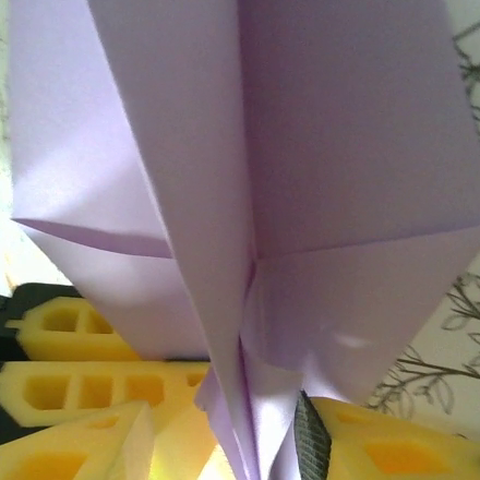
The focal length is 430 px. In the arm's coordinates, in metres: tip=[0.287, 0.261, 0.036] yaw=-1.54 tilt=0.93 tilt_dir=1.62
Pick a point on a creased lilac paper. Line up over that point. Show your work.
Creased lilac paper: pixel (251, 172)
Going straight down, the gripper lands at: (255, 400)
Gap right in the image ≈ -0.018 m
Gap up in the image ≈ 0.047 m
Image right, in the arm's axes = (cos(yaw), sin(yaw)) = (cos(-1.54), sin(-1.54)) = (0.031, -1.000)
Image up, in the arm's axes = (-sin(yaw), cos(yaw)) = (1.000, 0.031)
Move = gap right × image right + gap up × image up = -0.018 × (0.031, -1.000) + 0.047 × (1.000, 0.031) = (0.046, 0.019) m
Goal = tip + move = (0.287, 0.261) + (0.046, 0.019) = (0.333, 0.280) m
Length of the move = √(0.046² + 0.019²) = 0.050 m
Lined up already (within 0.02 m)? 0.050 ≥ 0.02, so no
